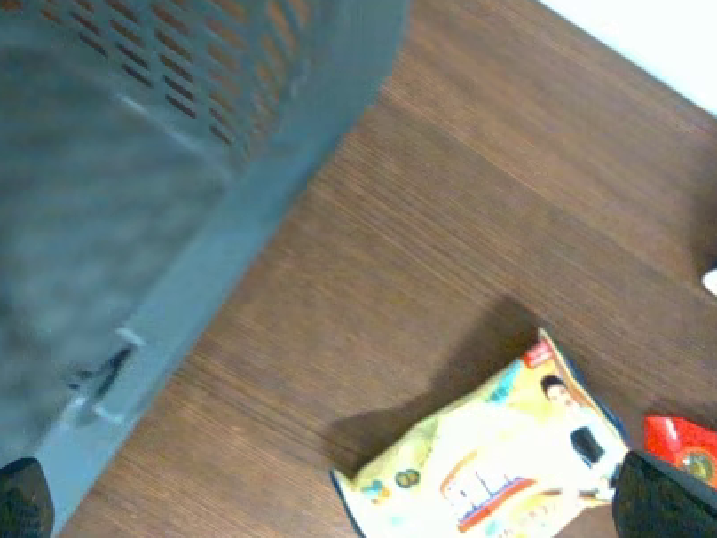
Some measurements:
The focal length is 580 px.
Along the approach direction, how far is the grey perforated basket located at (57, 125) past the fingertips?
about 0.326 metres
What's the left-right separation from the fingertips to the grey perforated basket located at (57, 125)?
left: 0.192 metres
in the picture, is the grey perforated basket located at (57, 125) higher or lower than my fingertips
higher
